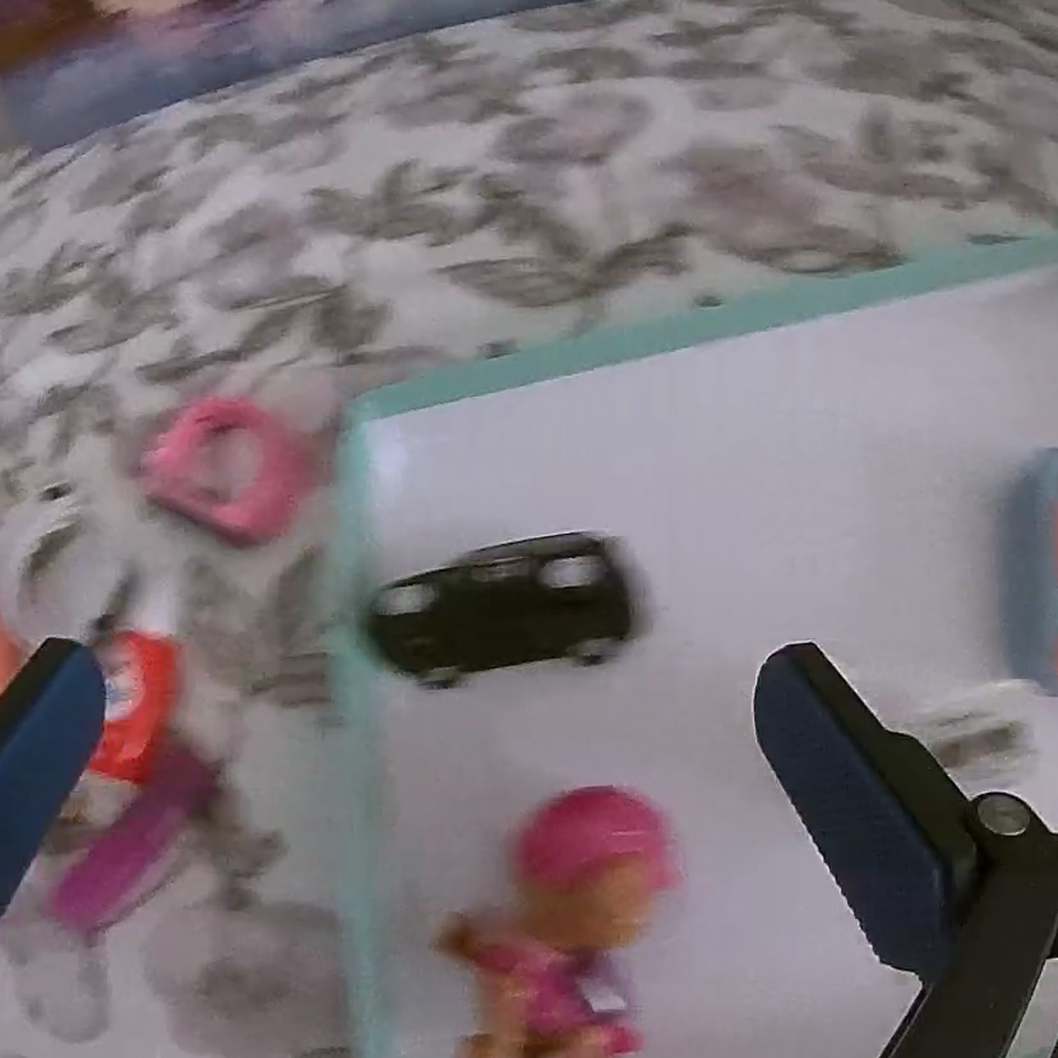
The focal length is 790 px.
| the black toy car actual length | 7cm |
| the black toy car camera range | 20cm |
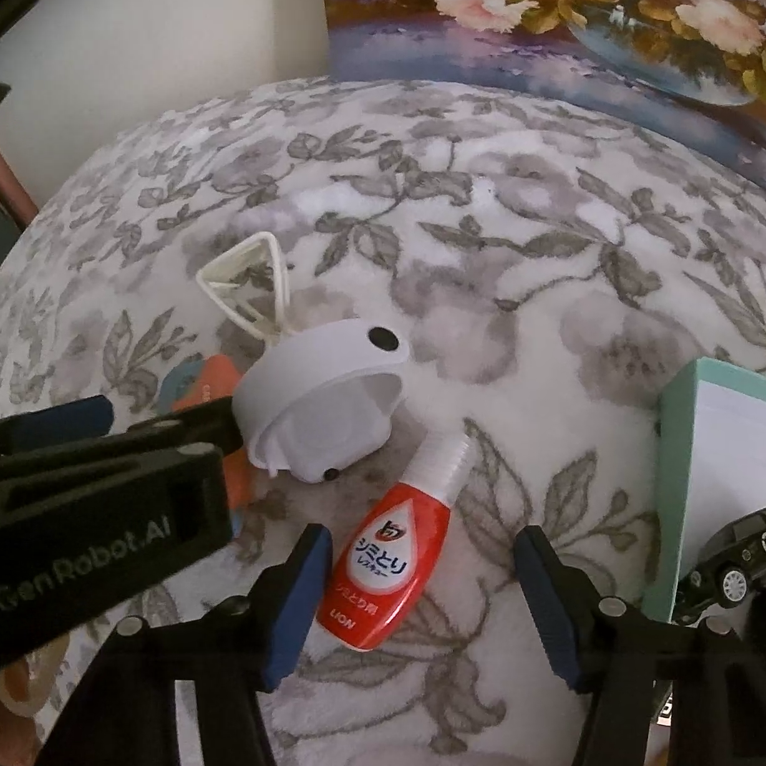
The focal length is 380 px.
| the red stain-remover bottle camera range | 11cm |
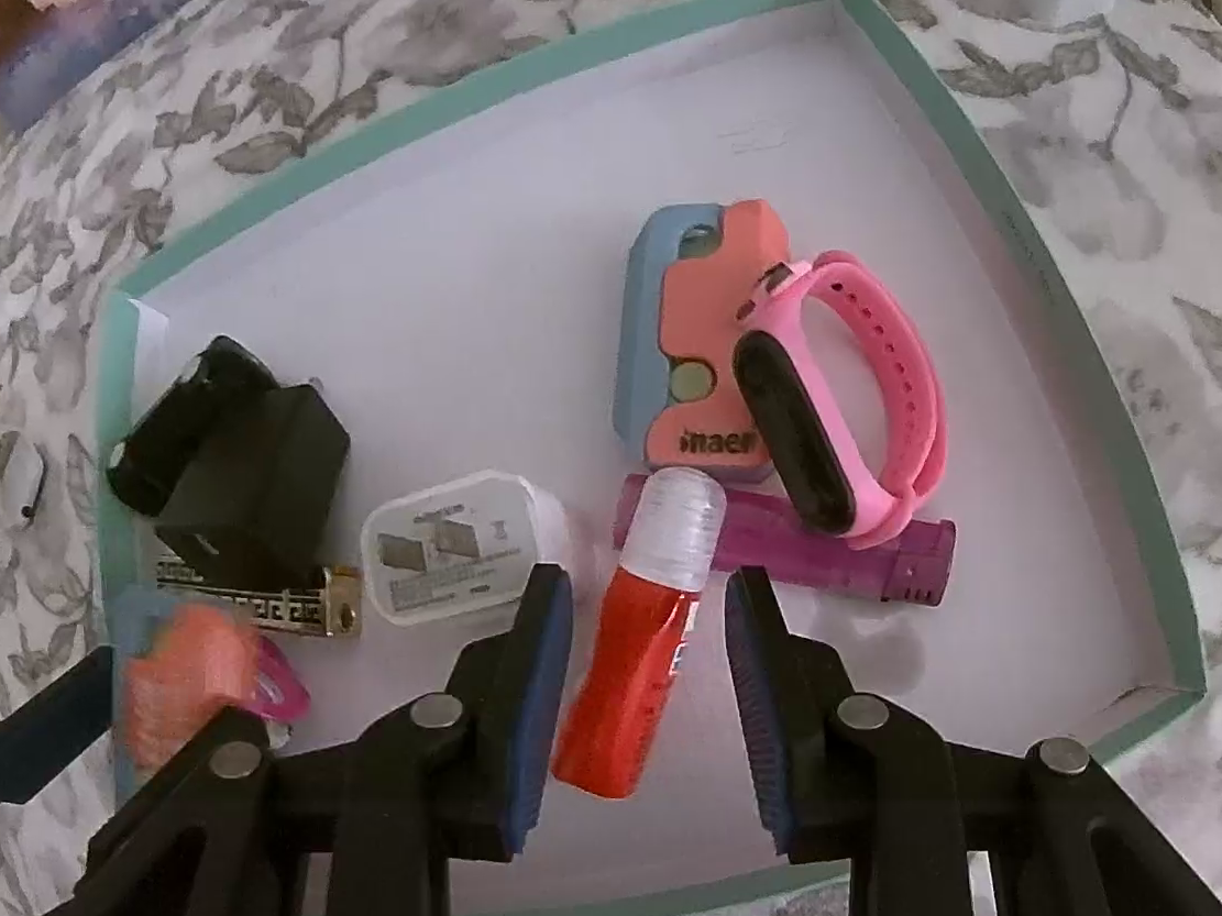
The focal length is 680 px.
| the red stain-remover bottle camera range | 14cm |
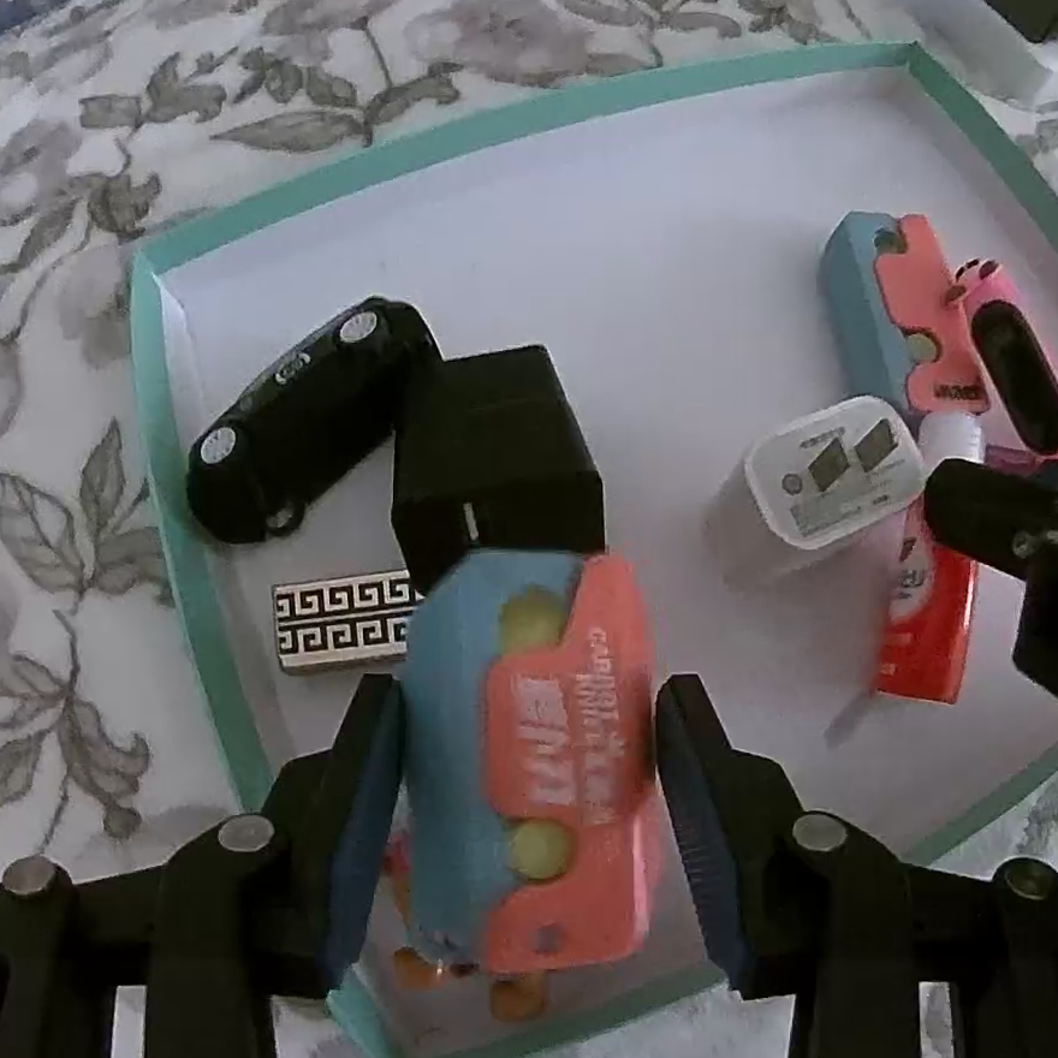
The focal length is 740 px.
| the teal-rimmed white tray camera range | 22cm |
